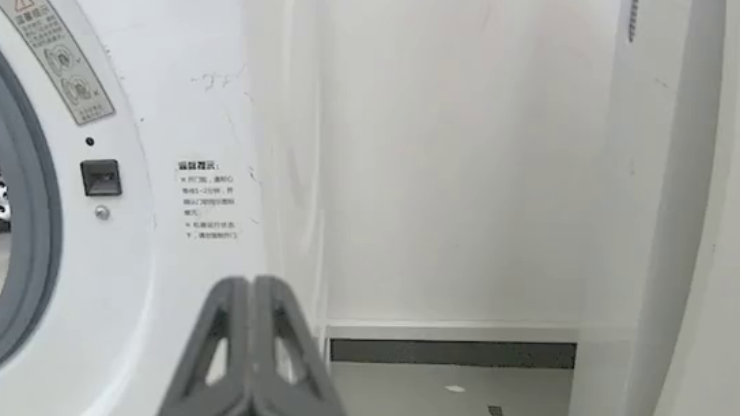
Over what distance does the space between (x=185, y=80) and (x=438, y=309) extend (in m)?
0.71

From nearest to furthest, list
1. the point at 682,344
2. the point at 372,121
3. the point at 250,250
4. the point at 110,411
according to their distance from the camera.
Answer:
1. the point at 250,250
2. the point at 110,411
3. the point at 682,344
4. the point at 372,121

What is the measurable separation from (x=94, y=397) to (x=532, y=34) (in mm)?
648

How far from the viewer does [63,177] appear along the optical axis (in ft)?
1.25

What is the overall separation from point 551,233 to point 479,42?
10.60 inches

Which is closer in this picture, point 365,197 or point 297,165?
point 297,165

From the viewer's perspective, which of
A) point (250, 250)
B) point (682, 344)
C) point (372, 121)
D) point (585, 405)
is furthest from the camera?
point (372, 121)

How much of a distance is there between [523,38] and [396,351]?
1.546 ft

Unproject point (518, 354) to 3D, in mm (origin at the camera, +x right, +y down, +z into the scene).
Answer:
(212, 214, 1019)

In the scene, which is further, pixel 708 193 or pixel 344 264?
pixel 344 264

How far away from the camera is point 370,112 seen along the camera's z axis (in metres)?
0.89

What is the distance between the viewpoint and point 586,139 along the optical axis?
892 millimetres

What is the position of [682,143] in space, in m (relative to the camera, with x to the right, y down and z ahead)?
(0.232, -0.047, 0.564)

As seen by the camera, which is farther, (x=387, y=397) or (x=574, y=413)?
(x=387, y=397)

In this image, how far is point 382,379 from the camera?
101.0cm

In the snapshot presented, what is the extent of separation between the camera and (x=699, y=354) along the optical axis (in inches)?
23.16

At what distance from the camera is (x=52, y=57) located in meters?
0.35

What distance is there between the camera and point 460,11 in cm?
83.8

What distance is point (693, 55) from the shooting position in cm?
53.7

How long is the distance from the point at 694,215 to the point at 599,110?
318mm

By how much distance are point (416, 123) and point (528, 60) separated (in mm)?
146

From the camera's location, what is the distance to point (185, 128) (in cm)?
34.9

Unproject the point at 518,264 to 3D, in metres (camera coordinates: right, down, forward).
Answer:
(0.197, 0.078, 0.961)
